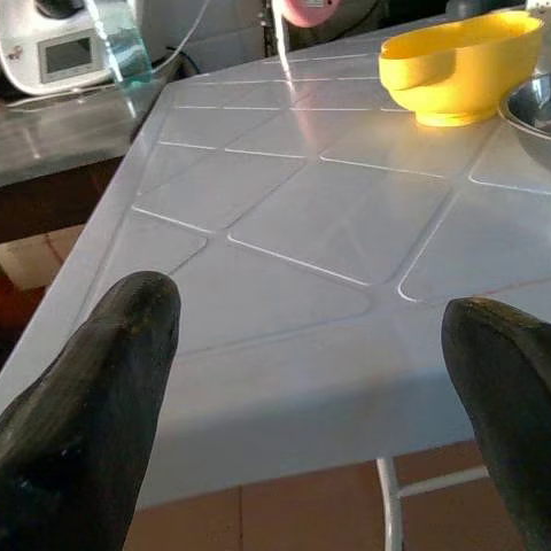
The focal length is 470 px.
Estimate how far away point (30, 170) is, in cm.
55.0
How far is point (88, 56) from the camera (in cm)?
85.7
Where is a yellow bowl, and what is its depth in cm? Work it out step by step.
Location: (449, 71)
Opposite edges: (387, 89), (537, 55)
Size in pixels = sqrt((537 - 387)**2 + (89 - 55)**2) = 154 px
True size ~ 9.8 cm
Depth = focal length * true size / size in pixels = 470 * 9.8 / 154 = 29.9 cm
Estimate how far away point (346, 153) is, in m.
0.347
